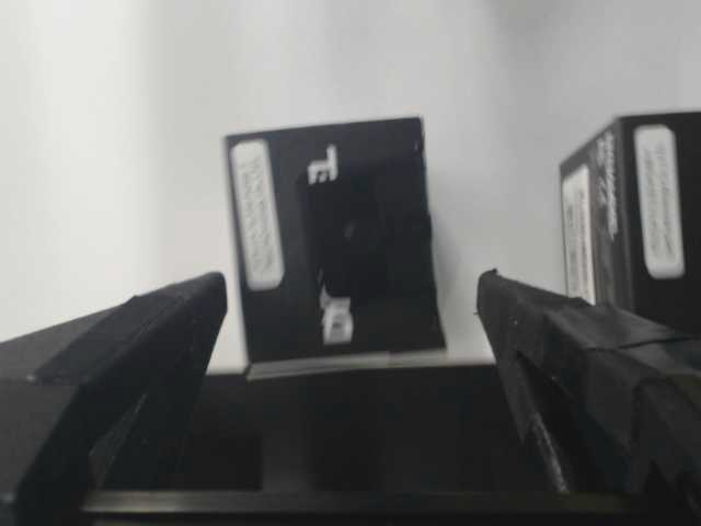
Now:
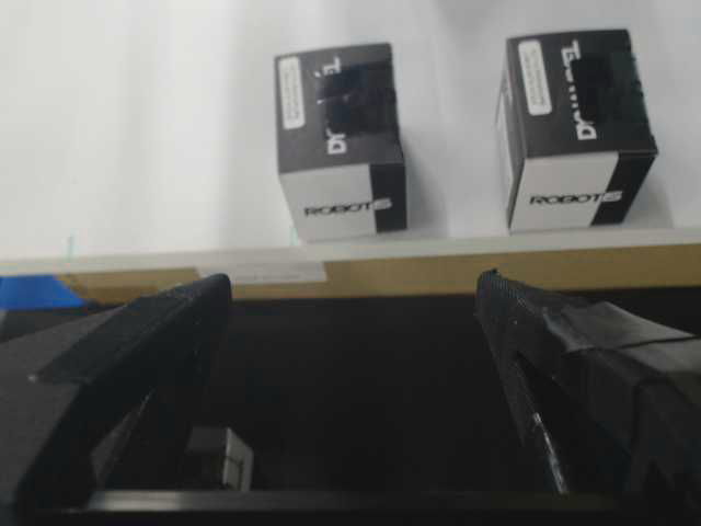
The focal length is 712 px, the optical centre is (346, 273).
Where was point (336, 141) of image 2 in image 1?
[338, 312]
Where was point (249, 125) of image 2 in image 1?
[187, 161]
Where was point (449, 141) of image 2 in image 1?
[490, 201]
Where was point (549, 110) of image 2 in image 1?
[679, 271]
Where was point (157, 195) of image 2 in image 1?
[58, 279]
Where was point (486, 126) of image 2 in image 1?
[546, 177]
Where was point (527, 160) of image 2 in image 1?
hidden
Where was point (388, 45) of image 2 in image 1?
[417, 120]
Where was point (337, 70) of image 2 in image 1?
[333, 174]
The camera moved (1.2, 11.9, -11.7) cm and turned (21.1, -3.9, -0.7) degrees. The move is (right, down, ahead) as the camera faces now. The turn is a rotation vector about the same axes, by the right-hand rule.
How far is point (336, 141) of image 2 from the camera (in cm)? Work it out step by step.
In image 1: (338, 312)
Lens distortion: small
Corrected for the turn = (338, 312) rotated by (-21.1, 3.9, 0.7) degrees = (386, 594)
Parallax in y = 594 - 141 = 453 px
Pixels from centre = 594 - 273 = 321 px
Depth = (focal length * move down - pixels from centre * move ahead) / parallax = (712 * 11.9 - 321 * (-11.7)) / 453 = (8472.8 - (-3755.7)) / 453 = 12228.5 / 453 = 27.0 cm
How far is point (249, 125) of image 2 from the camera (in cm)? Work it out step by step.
In image 1: (187, 161)
Lens distortion: small
Corrected for the turn = (187, 161) rotated by (-21.1, 3.9, 0.7) degrees = (236, 425)
Parallax in y = 425 - 125 = 300 px
Pixels from centre = 425 - 273 = 152 px
Depth = (focal length * move down - pixels from centre * move ahead) / parallax = (712 * 11.9 - 152 * (-11.7)) / 300 = (8472.8 - (-1778.4)) / 300 = 10251.2 / 300 = 34.2 cm
